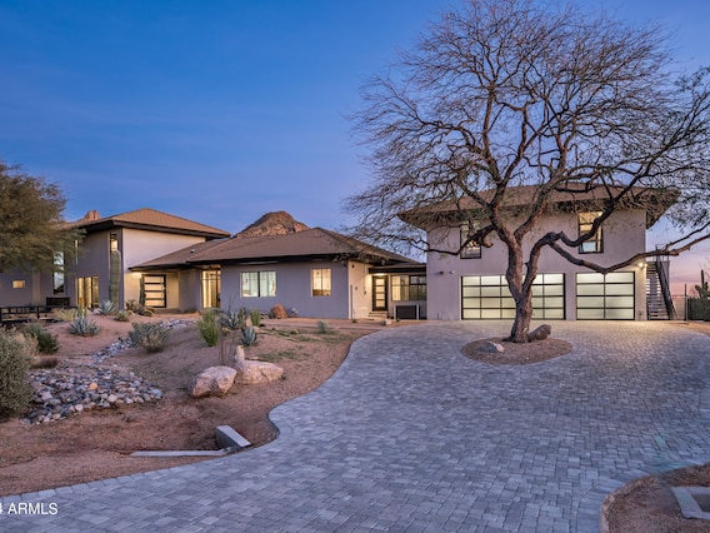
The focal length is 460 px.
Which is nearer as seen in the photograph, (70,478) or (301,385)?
(70,478)

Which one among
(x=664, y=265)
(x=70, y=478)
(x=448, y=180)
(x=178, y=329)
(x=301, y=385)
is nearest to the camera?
(x=70, y=478)

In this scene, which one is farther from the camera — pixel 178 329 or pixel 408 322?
pixel 408 322

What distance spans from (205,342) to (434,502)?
9.64 meters

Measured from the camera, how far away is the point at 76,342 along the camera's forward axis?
14.7 m

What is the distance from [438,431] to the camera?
6.82 metres

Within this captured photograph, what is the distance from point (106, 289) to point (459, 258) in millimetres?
21373

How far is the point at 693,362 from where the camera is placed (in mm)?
10691

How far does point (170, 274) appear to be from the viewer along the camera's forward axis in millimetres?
29234

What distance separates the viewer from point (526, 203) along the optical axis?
1455 centimetres

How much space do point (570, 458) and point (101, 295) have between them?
29.7m

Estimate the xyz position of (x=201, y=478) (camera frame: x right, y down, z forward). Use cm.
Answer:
(-163, 226, 492)

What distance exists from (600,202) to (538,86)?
5892mm

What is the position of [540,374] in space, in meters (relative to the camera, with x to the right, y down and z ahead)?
(4.22, 2.46, 10.23)

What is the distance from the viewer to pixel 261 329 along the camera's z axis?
15.2 m

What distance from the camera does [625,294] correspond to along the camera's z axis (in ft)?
65.0

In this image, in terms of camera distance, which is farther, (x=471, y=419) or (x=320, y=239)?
(x=320, y=239)

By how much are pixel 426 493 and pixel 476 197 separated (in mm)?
10144

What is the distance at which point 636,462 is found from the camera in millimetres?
5420

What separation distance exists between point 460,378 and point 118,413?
692 centimetres

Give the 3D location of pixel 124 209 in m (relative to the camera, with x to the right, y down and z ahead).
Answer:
(-18.38, -4.54, 37.03)

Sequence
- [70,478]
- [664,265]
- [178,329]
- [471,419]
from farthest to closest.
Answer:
[664,265] → [178,329] → [471,419] → [70,478]

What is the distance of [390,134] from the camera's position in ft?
44.2
